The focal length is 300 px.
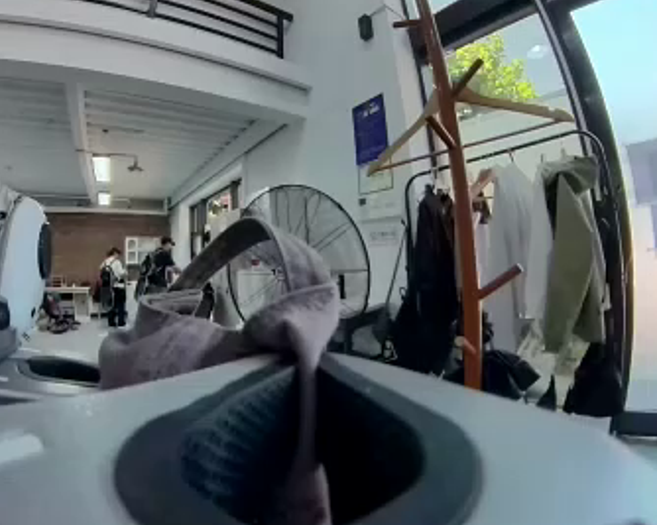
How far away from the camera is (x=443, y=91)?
1.691 ft

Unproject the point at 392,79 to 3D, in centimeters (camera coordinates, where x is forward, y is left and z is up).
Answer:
(170.3, -43.8, 118.3)

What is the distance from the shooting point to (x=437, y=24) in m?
1.608

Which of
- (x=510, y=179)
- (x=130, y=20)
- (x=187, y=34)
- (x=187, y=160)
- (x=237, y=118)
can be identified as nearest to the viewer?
(x=510, y=179)

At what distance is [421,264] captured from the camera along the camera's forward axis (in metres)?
1.387

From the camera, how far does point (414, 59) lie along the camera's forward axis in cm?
181.5

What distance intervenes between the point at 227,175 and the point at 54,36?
100.87 inches

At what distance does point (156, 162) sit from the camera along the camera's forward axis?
3.702 metres

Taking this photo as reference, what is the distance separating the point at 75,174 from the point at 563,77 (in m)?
5.920

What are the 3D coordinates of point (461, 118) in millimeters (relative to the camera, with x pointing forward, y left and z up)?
(1735, -895, 919)

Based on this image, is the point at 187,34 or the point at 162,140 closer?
the point at 187,34

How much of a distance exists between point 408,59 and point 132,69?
1.929 meters

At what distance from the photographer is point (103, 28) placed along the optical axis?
1257 millimetres

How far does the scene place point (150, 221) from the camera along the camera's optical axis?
5435 mm

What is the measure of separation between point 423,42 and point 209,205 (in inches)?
153.31

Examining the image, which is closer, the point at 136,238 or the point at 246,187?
the point at 246,187

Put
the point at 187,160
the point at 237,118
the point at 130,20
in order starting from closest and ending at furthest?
the point at 130,20 < the point at 237,118 < the point at 187,160

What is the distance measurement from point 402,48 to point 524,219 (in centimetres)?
150.2

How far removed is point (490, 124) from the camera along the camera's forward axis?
1607mm

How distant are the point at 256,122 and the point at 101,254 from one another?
4.505m

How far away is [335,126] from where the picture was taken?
6.931ft

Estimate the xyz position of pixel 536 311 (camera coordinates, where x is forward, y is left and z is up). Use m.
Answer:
(0.999, -0.761, -0.202)

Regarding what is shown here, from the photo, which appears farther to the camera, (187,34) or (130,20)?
(187,34)
